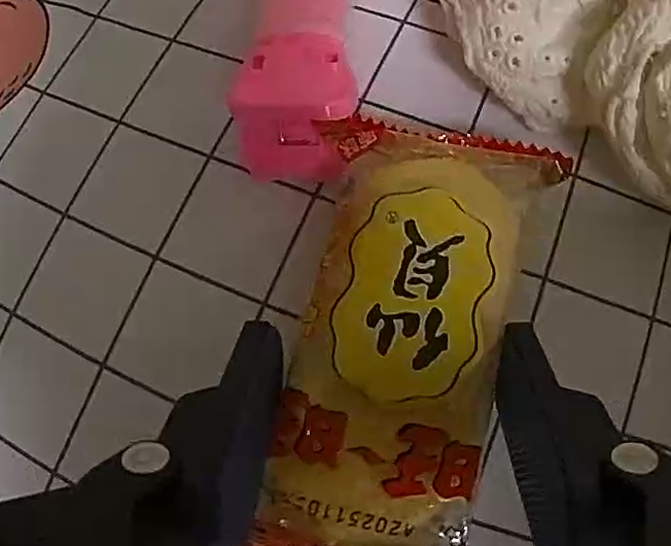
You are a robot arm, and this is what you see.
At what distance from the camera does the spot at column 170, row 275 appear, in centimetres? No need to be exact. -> About 15 cm.
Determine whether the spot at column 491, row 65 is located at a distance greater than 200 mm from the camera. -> No.
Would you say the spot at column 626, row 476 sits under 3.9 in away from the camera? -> Yes.
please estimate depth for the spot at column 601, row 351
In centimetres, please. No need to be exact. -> About 14 cm.
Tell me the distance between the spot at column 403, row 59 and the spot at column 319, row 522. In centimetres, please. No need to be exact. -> About 12 cm.
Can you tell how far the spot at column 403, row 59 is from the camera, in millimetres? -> About 164 mm.
